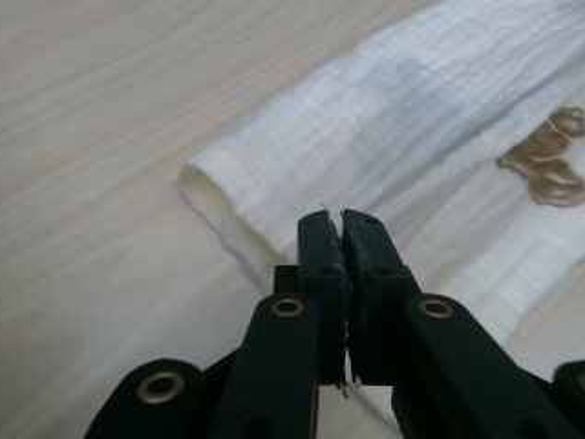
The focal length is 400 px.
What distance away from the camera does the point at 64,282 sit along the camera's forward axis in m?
0.164

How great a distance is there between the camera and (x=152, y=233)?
173 mm

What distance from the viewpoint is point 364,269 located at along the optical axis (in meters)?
0.080

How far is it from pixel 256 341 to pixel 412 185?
5.37 inches

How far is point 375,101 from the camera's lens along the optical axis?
0.205m

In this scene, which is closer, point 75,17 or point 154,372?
point 154,372

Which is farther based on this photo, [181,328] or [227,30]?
[227,30]

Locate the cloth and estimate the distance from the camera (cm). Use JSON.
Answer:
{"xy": [425, 117], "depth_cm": 19.9}

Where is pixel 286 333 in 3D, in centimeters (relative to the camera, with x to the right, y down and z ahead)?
(-0.1, 1.9, 6.6)

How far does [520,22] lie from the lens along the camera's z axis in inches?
9.15

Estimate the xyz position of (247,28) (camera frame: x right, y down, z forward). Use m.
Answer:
(-0.026, -0.113, 0.235)

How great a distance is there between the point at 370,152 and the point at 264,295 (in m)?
0.085

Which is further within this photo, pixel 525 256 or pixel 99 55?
pixel 99 55

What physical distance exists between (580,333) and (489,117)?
0.355 feet

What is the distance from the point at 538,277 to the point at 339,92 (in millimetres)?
128

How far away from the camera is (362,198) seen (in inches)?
7.04

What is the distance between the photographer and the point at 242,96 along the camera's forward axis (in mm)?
210

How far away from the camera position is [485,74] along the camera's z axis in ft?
0.698
